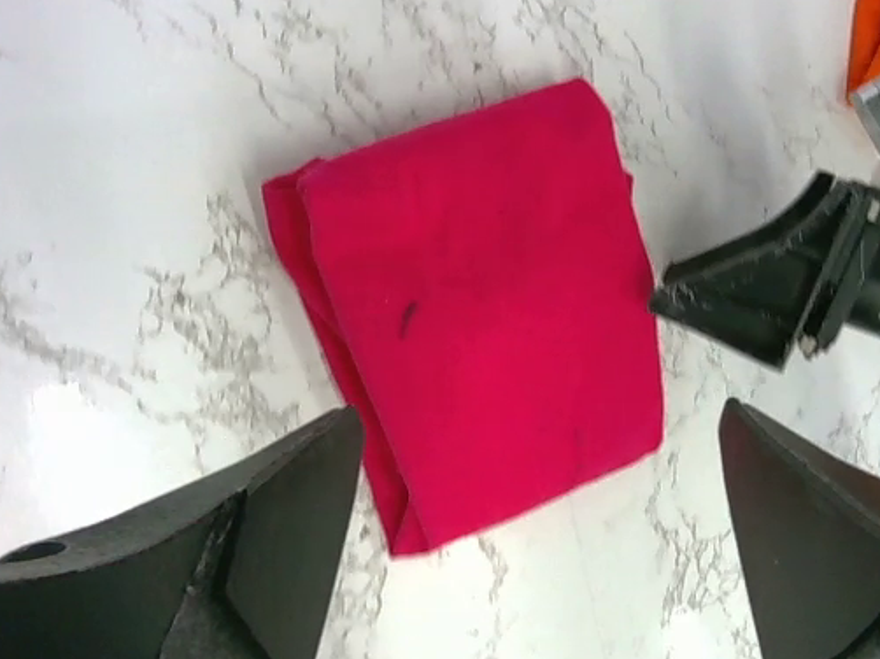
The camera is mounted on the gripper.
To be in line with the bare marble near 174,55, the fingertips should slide 17.6 cm to the left.
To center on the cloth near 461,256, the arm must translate left.
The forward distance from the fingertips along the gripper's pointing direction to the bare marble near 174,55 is 22.9 cm.
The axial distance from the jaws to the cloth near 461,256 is 17.6 cm.
